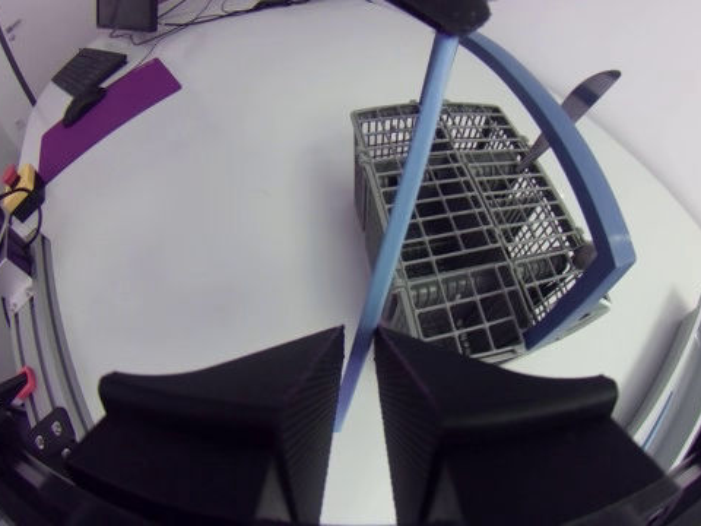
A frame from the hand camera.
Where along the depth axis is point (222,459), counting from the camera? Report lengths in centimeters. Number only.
3.9
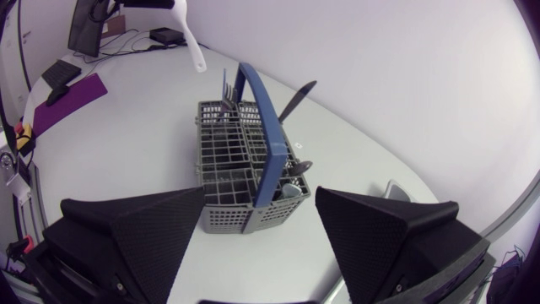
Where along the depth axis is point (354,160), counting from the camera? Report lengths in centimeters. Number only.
51.1
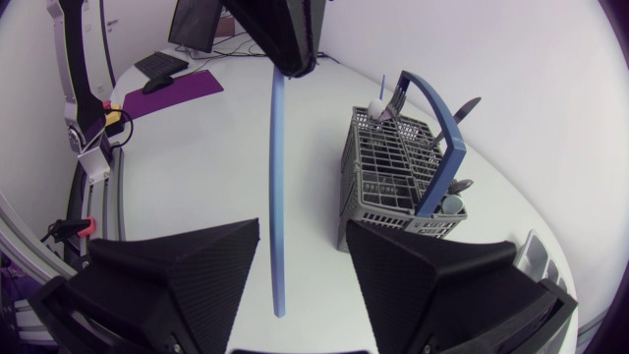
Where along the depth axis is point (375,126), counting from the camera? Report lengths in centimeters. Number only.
34.2
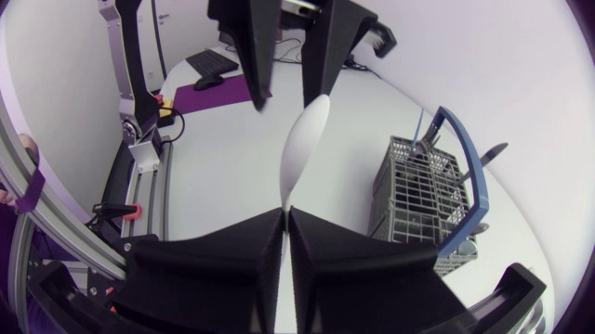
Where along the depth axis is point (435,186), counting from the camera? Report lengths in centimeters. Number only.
26.2
